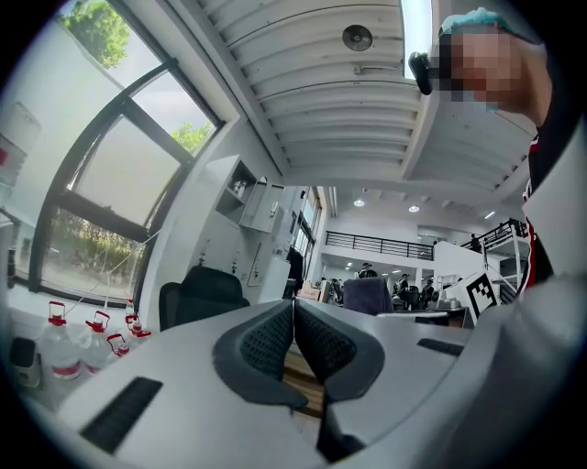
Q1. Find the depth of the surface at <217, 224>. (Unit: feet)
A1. 2.8 ft

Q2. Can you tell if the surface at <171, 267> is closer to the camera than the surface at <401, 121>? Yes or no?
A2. yes

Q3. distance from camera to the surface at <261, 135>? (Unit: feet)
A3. 5.4 ft

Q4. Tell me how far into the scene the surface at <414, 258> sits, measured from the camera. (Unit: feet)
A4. 17.6 ft

